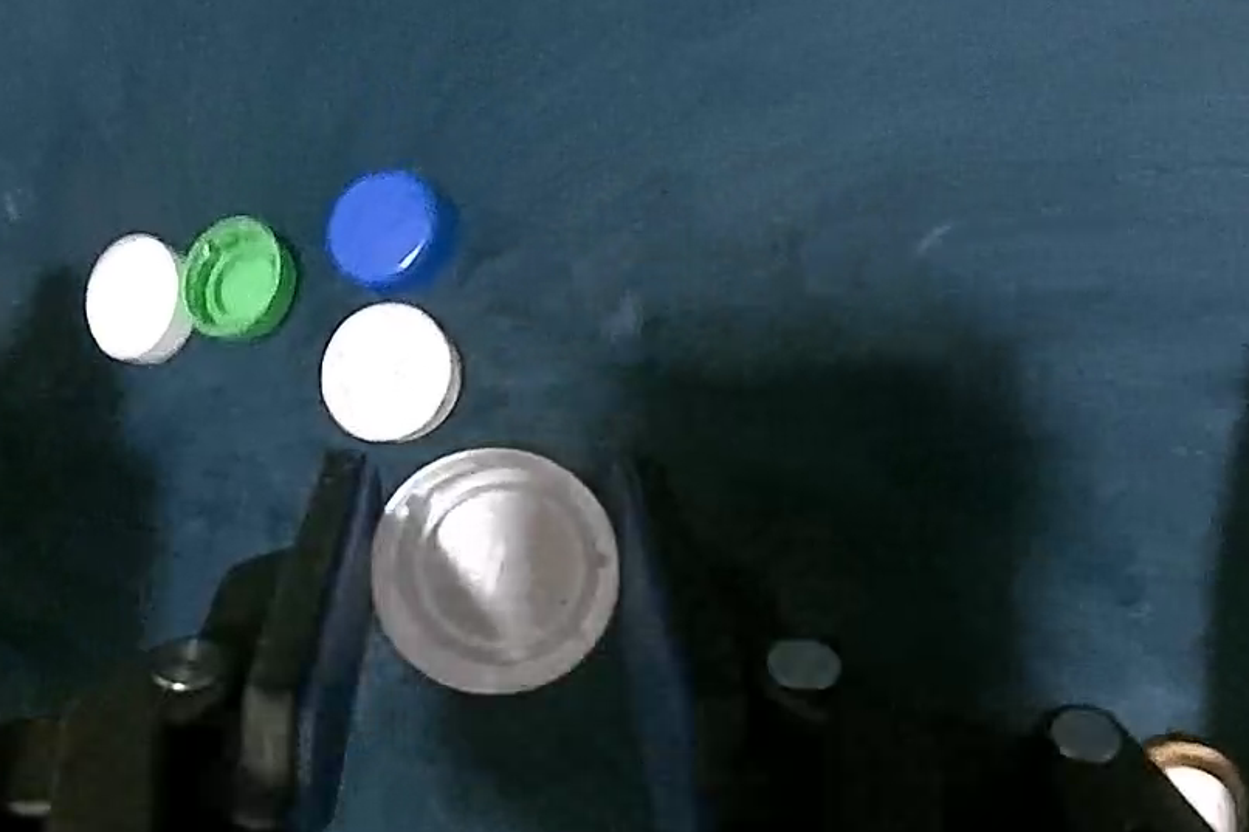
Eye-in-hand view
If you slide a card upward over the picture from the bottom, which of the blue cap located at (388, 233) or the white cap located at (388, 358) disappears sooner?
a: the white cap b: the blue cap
a: the white cap

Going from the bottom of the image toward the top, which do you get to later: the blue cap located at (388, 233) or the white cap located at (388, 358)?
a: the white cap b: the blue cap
b: the blue cap

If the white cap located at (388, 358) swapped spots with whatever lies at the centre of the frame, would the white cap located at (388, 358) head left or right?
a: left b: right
b: right

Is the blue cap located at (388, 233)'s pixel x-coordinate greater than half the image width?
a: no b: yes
a: no

